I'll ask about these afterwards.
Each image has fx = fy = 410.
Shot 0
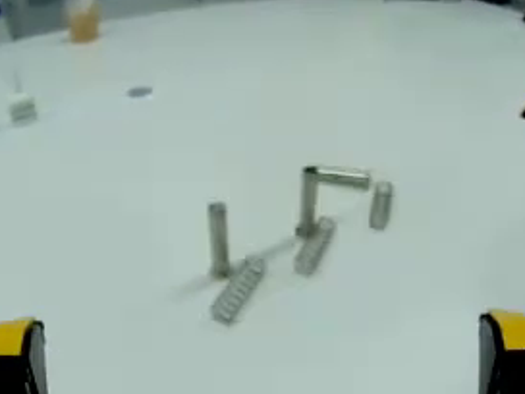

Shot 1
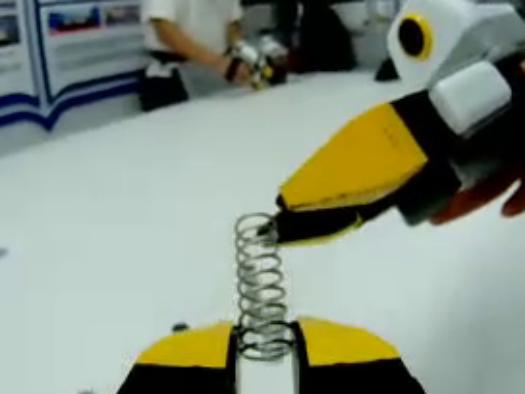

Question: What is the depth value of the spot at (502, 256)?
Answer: Roughly 35.1 centimetres

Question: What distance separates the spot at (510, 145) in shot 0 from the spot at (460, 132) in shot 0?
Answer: Roughly 6.8 centimetres

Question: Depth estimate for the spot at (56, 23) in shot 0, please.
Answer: Roughly 152.9 centimetres

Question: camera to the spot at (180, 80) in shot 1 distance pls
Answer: Roughly 154.9 centimetres

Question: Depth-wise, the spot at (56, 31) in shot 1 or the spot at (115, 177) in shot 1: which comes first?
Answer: The spot at (115, 177) in shot 1

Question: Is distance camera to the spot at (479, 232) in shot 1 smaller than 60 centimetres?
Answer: Yes

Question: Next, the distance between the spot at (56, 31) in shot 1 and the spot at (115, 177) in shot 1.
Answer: Roughly 184.2 centimetres

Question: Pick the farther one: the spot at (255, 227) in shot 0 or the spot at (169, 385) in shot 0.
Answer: The spot at (255, 227) in shot 0

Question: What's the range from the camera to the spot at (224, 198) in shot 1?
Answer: Roughly 58.6 centimetres

